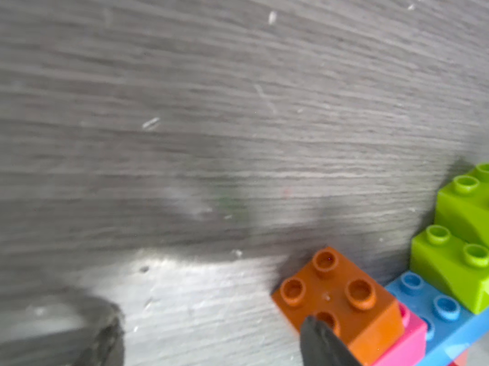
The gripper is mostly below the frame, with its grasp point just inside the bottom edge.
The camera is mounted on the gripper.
shift to point the gripper at the pink brick at (x=403, y=356) ... right by 7 cm / down by 1 cm
TCP to the blue brick at (x=457, y=327) along tool axis ... 2 cm
planar gripper move to the orange brick at (x=333, y=291) ... right by 4 cm / up by 0 cm
measured depth of the pink brick at (x=403, y=356) ... 11 cm
the blue brick at (x=457, y=327) side relative to gripper (left/right) ... right
